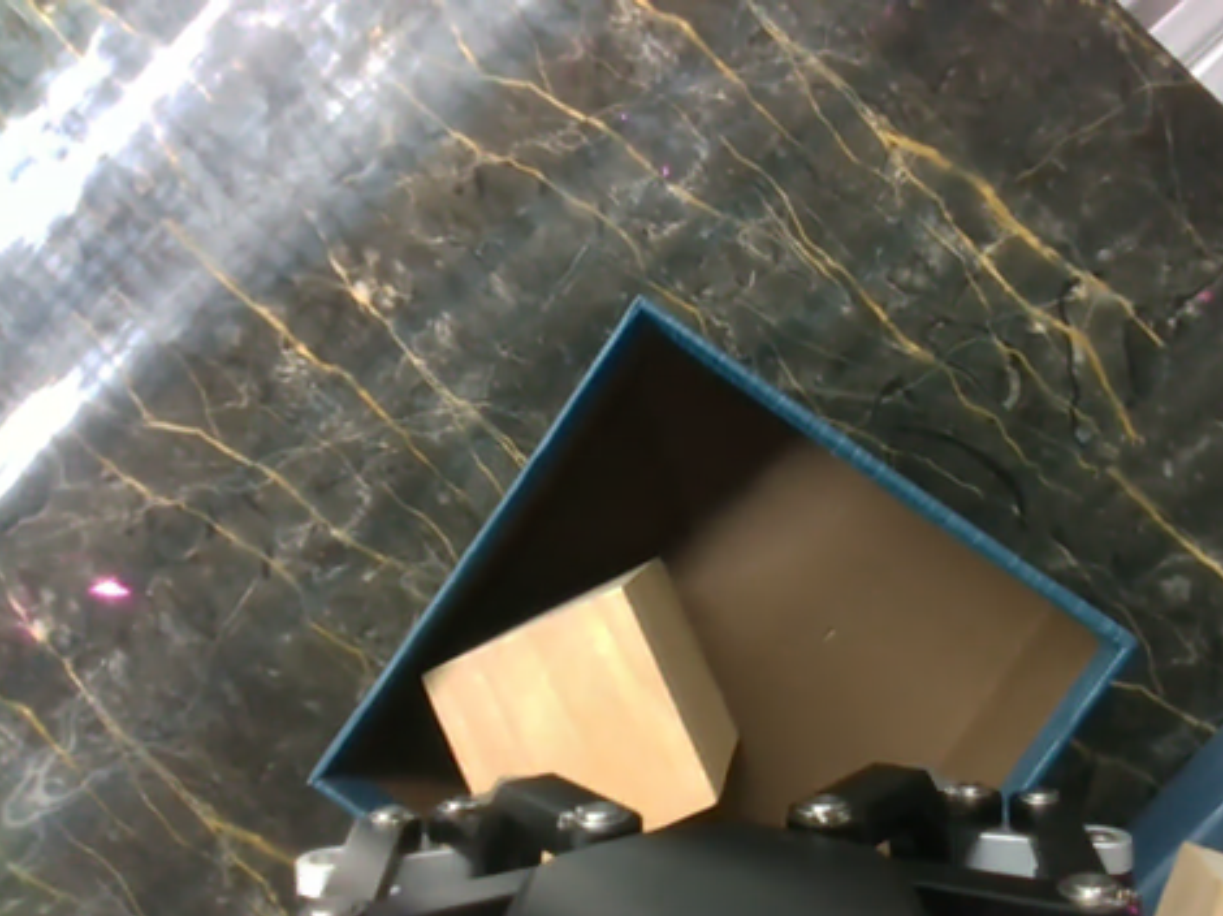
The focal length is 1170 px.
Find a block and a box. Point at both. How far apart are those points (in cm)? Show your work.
Block: at (584, 701), depth ≈ 29.6 cm
Box: at (901, 651), depth ≈ 34.8 cm
Gap in the image plane ≈ 8.8 cm
Depth gap = 34.8 − 29.6 = 5.2 cm
Distance = √(gap in the image plane² + depth gap²) = √(8.8² + 5.2²) = 10.2 cm
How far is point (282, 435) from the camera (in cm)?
35.8
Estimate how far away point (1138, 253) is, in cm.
34.4
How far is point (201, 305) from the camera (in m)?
0.36
